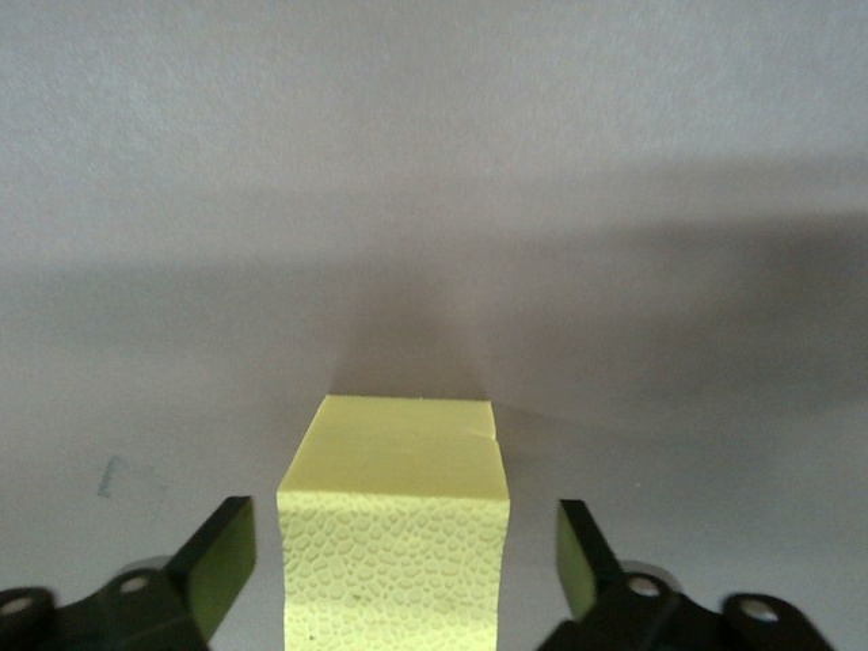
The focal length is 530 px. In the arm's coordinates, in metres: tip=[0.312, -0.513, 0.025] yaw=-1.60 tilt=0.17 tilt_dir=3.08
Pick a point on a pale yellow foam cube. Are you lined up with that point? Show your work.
Pale yellow foam cube: at (393, 498)
Going straight down, the gripper lands at: (405, 530)
Offset right in the picture: about 0.000 m
Offset up in the picture: about 0.027 m
Picture right, in the arm's axes = (cos(yaw), sin(yaw)) = (cos(-1.60), sin(-1.60)) = (-0.029, -1.000)
Picture up, in the arm's axes = (-sin(yaw), cos(yaw)) = (1.000, -0.029)
Move = offset right * picture right + offset up * picture up = 0.000 * (-0.029, -1.000) + 0.027 * (1.000, -0.029) = (0.027, -0.001) m
New position = tip + move = (0.312, -0.513) + (0.027, -0.001) = (0.339, -0.514) m
Length of the move = sqrt(0.027^2 + (-0.001)^2) = 0.027 m
Lined up (within 0.02 m)? 0.027 >= 0.02, so no
